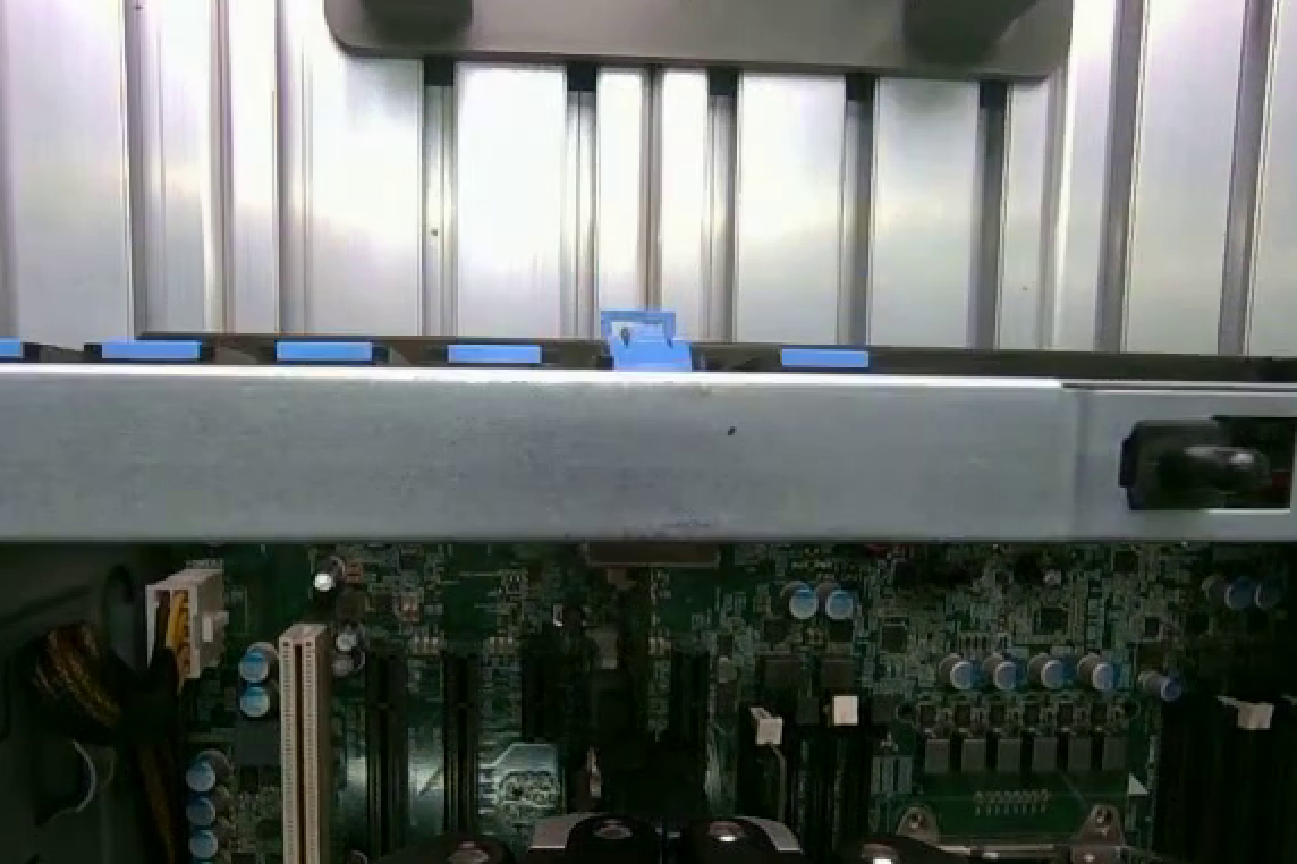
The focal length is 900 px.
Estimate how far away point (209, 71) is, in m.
0.242
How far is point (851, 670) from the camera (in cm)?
24.4
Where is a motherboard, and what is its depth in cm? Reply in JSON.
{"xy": [967, 699], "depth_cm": 25.1}
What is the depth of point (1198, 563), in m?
0.253
